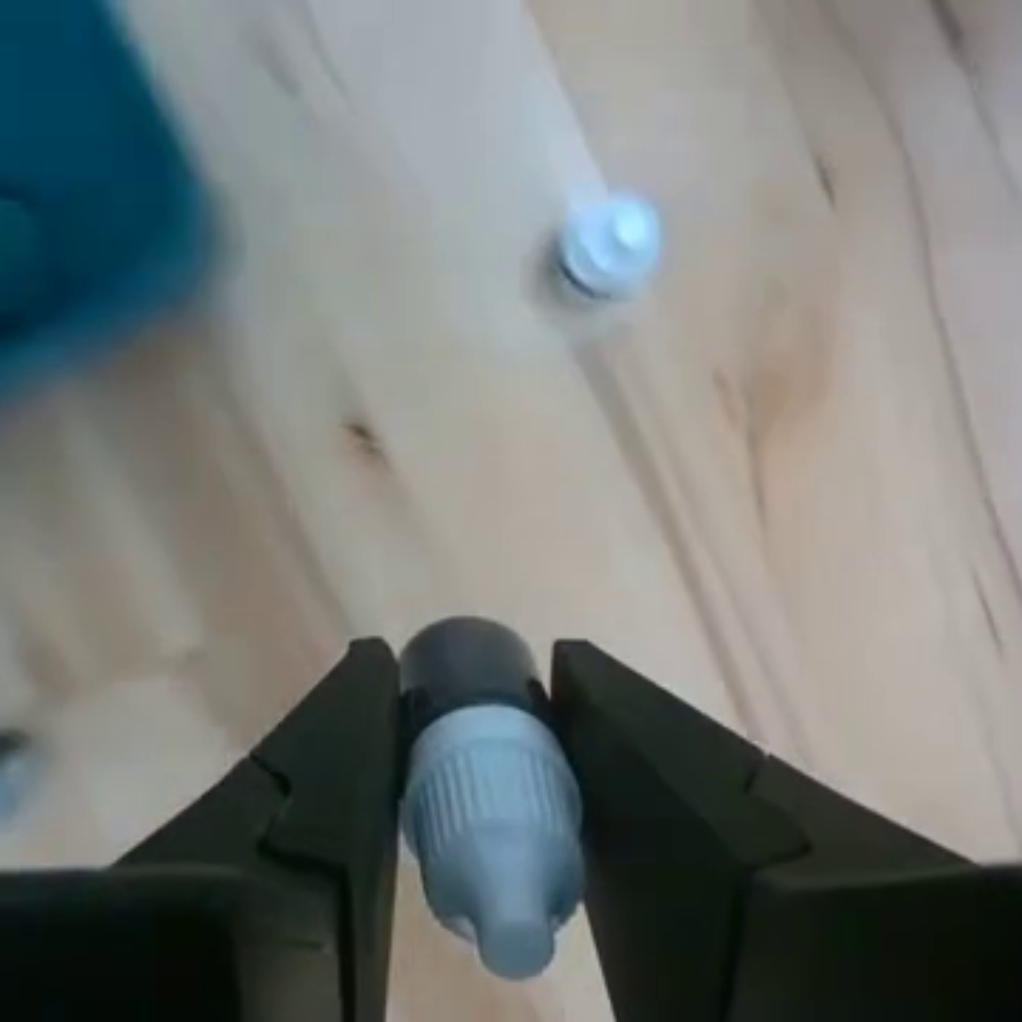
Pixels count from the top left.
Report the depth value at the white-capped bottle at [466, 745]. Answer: It's about 82 millimeters away.
